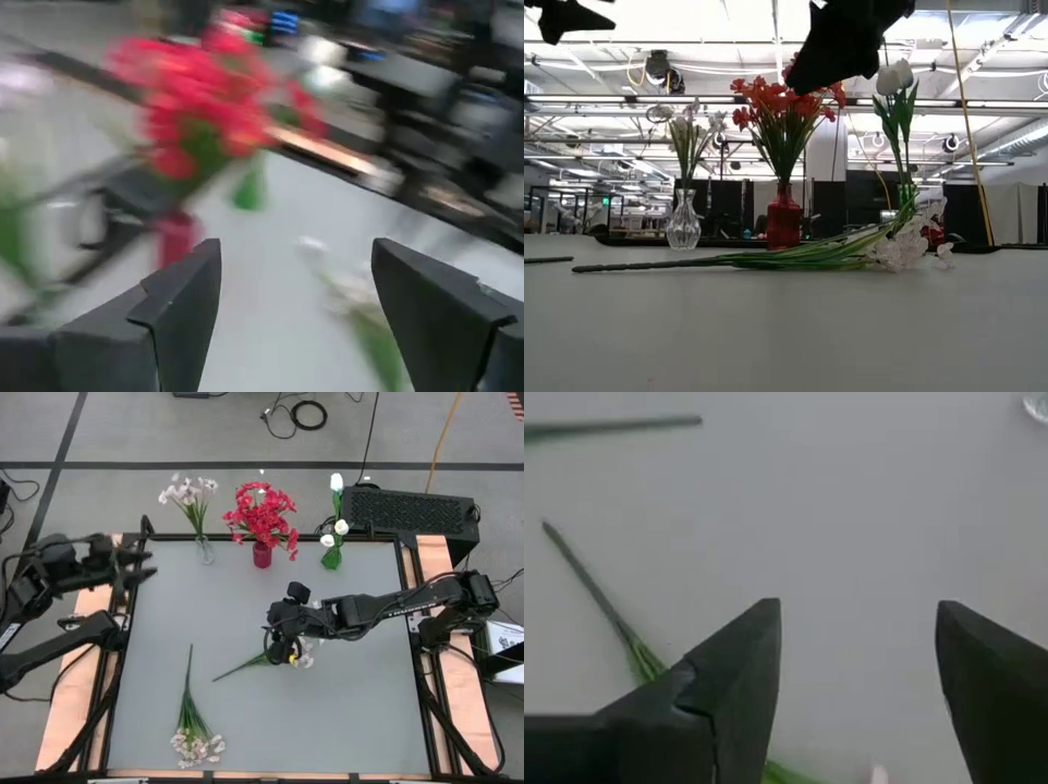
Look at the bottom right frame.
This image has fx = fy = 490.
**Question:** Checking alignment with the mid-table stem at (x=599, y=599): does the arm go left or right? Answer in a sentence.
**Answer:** Relative to the gripper, the mid-table stem at (x=599, y=599) is on the left.

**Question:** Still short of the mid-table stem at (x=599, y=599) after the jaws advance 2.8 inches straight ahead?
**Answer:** Yes

